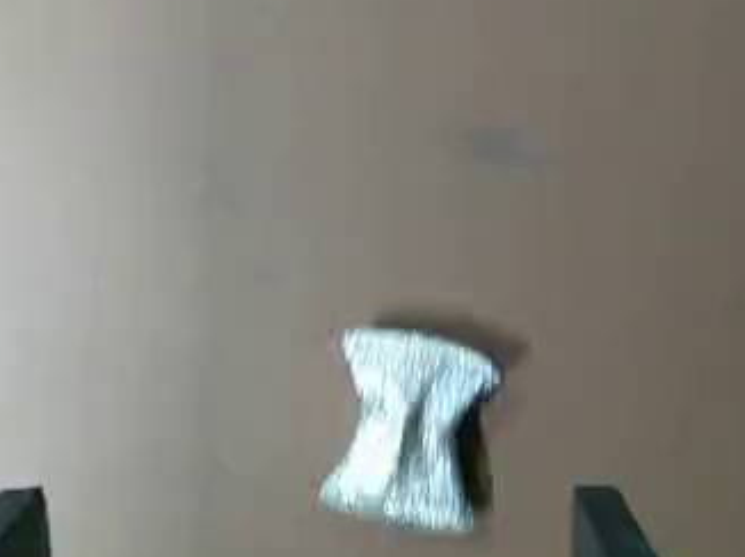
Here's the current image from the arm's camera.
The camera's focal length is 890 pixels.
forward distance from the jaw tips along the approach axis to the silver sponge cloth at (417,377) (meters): 0.358
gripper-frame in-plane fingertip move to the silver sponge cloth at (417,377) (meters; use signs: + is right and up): [0.037, -0.100]
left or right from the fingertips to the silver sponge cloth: right
